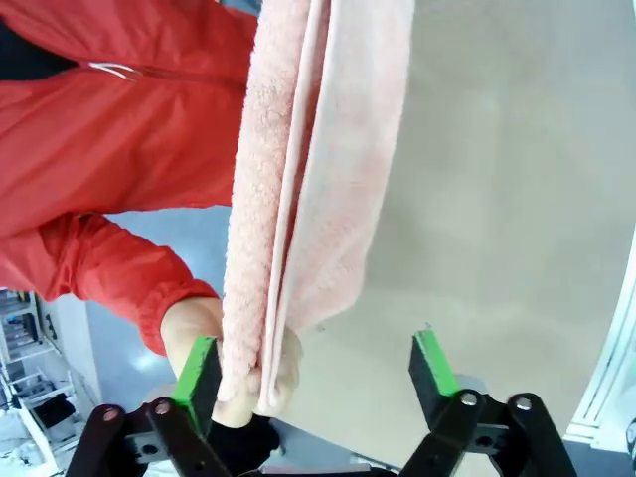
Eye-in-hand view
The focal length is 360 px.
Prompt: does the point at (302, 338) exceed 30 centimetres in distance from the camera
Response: yes

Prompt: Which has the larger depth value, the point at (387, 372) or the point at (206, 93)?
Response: The point at (387, 372) is farther.

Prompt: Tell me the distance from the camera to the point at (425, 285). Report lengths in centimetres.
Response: Its depth is about 56.0 centimetres.

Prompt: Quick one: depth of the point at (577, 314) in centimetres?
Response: It's 44.5 centimetres away.

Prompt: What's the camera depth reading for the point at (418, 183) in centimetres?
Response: 54.3 centimetres.

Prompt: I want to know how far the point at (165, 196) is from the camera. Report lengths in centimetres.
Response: About 53.3 centimetres from the camera.

